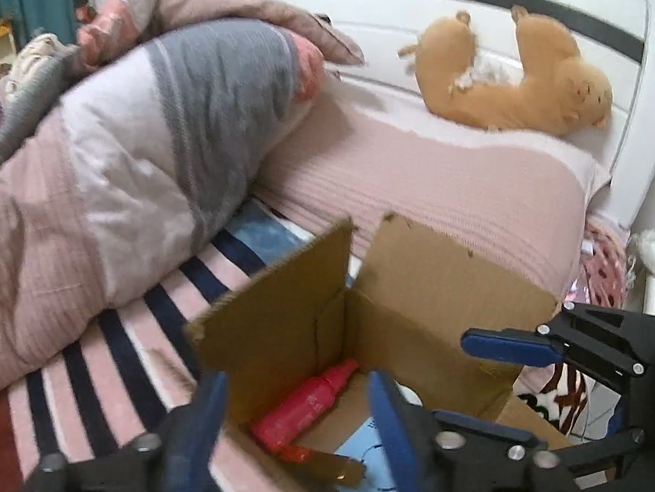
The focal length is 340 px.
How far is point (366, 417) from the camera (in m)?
0.295
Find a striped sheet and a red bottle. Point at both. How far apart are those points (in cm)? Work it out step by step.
Striped sheet: pixel (116, 382), depth ~ 33.3 cm
Red bottle: pixel (314, 397), depth ~ 28.6 cm
Offset across the image ~ 21.9 cm
Depth offset = 33.3 - 28.6 = 4.7 cm
Straight-line distance = sqrt(offset across the image**2 + depth offset**2) = sqrt(21.9**2 + 4.7**2) = 22.4 cm
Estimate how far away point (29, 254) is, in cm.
30.0
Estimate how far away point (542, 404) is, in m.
0.282
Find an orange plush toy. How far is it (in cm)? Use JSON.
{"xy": [561, 95], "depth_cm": 37.6}
